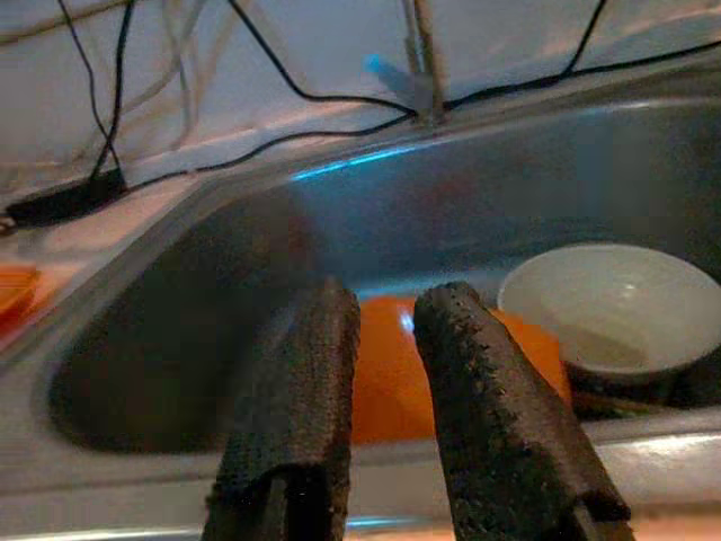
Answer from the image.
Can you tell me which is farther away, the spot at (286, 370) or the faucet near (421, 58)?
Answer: The faucet near (421, 58).
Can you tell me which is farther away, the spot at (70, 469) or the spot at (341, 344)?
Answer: The spot at (70, 469).
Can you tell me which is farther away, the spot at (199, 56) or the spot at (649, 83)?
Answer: The spot at (199, 56).
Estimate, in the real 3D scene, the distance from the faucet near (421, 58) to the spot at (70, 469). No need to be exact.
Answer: Roughly 0.43 m.
